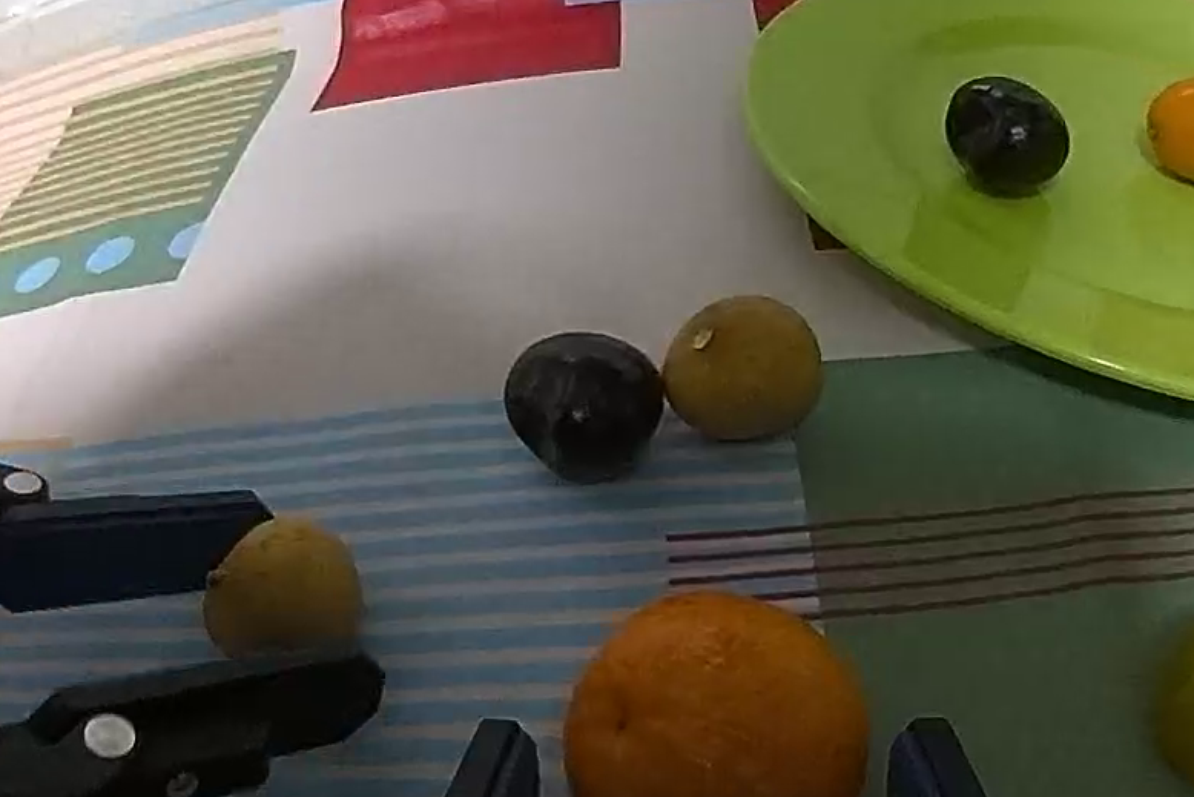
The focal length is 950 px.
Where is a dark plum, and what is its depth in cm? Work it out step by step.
Position in the image: (583, 398)
Opposite edges: (531, 345), (640, 455)
Span in pixels = sqrt((640 - 531)**2 + (455 - 345)**2) = 155 px
True span ~ 2.8 cm
Distance = focal length * true span / span in pixels = 950 * 2.8 / 155 = 17.2 cm
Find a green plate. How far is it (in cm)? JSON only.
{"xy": [1128, 274], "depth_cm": 20.4}
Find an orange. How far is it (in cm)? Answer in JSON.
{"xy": [719, 724], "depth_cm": 10.6}
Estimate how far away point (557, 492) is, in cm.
17.6
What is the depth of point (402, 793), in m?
0.139
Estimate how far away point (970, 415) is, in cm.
18.4
